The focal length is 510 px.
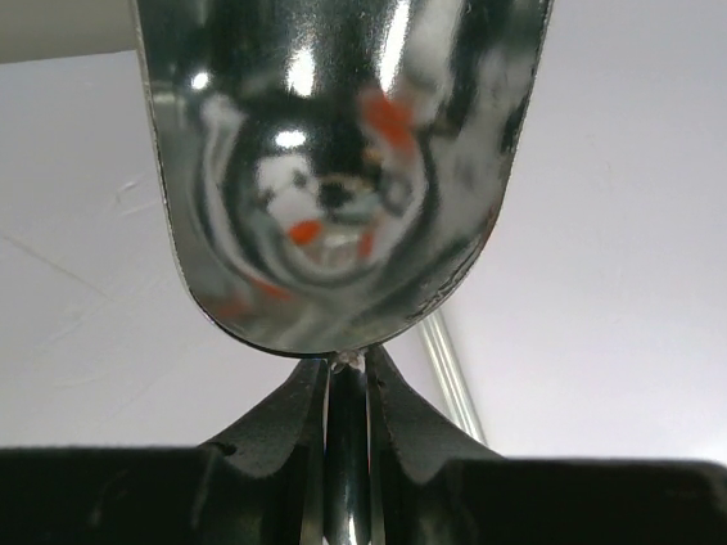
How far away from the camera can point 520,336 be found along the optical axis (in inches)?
26.74

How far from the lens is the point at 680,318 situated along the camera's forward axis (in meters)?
0.533

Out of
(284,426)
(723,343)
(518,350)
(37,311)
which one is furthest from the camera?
(518,350)

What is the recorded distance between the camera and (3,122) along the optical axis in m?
0.413

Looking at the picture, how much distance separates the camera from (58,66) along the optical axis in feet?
1.426

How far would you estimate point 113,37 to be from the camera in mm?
431

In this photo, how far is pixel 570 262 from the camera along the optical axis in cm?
59.3

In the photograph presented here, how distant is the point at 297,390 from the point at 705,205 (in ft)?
1.702

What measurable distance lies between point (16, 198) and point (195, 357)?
21.7cm

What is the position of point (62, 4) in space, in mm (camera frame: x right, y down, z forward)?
(-208, -185, 345)

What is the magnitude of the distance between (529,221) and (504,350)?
196mm

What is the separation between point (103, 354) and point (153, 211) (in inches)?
5.70

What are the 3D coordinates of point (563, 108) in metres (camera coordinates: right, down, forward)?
(0.212, -0.174, 0.534)

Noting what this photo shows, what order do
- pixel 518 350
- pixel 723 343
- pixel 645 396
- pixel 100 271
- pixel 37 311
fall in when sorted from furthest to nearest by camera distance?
pixel 518 350
pixel 645 396
pixel 723 343
pixel 100 271
pixel 37 311

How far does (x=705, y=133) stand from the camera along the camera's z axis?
460 millimetres

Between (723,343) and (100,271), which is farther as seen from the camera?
(723,343)

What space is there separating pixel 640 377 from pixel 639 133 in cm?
28.2

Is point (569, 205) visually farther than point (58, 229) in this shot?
Yes

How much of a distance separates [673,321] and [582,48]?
0.303 m

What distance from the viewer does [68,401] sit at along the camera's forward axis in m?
0.437

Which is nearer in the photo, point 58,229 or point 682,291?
point 58,229

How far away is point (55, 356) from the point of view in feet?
1.418

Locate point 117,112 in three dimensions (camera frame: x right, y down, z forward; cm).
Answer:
(-23.3, -15.2, 47.5)
